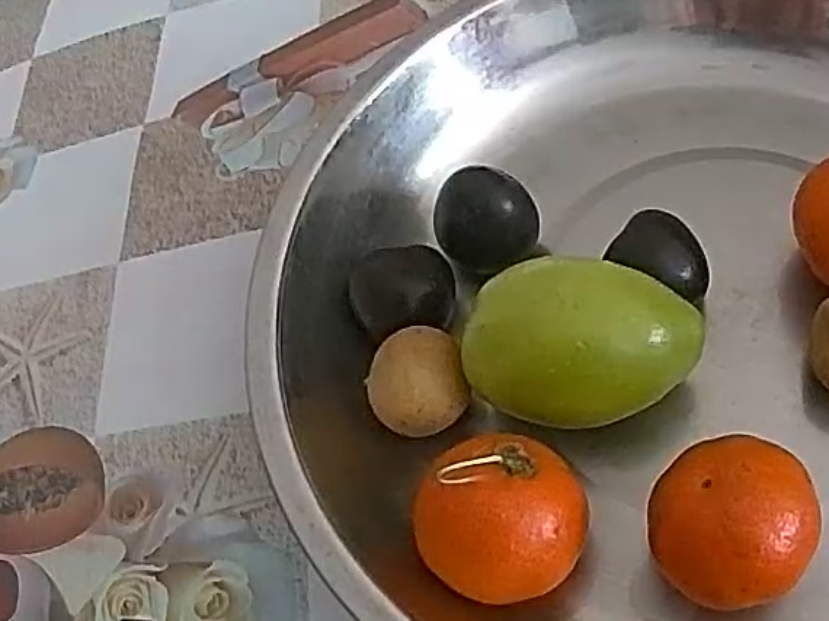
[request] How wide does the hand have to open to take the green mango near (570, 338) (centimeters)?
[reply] Approx. 3.7 centimeters.
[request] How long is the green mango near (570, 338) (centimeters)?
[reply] Approx. 5.4 centimeters.
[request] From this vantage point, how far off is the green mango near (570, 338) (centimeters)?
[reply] Approx. 19.2 centimeters.
